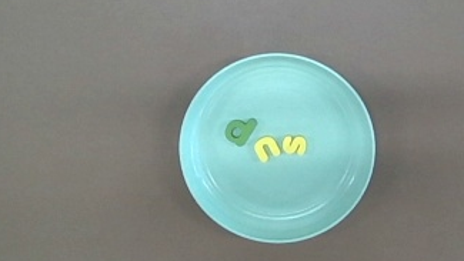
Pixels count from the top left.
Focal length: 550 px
Operator: What distance is the blue plate at (276, 131) from the camera at?
Robot: 0.579 m.
Operator: Looking at the blue plate at (276, 131), how wide is it?
Robot: 0.200 m.
